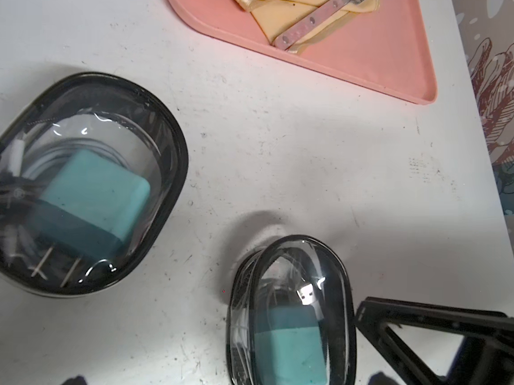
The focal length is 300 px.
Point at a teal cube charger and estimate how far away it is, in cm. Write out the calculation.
Pixel: (92, 201)
Opposite edges: (69, 247), (113, 162)
Span in the image = sqrt((113 - 69)^2 + (247 - 162)^2) = 96 px
Real span ≈ 4.2 cm
Distance = focal length * real span / span in the image = 300 * 4.2 / 96 = 13.1 cm
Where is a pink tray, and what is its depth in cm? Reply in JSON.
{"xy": [376, 53], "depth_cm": 35.4}
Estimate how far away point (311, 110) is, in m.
0.281
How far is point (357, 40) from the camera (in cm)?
33.7
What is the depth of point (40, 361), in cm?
14.4
